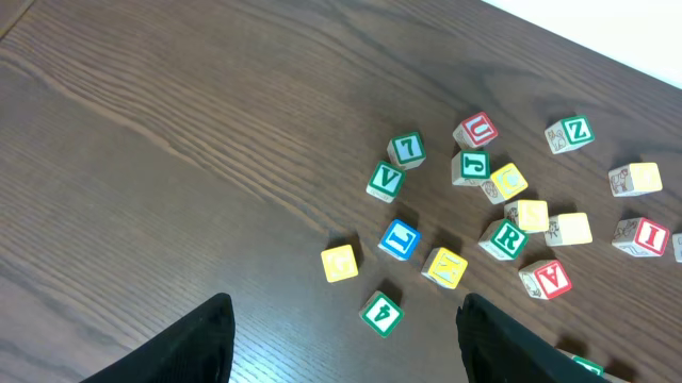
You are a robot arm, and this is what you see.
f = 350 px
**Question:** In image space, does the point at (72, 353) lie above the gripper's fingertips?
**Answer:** no

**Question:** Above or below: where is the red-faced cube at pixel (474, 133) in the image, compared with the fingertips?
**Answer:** above

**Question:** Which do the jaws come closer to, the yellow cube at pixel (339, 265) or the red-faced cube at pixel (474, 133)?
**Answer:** the yellow cube

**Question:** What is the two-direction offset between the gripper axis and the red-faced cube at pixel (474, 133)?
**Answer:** 13.8 cm to the right, 3.2 cm down

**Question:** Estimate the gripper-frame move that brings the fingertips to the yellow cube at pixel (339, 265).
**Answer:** 0.4 cm to the left, 13.6 cm down, 19.5 cm forward

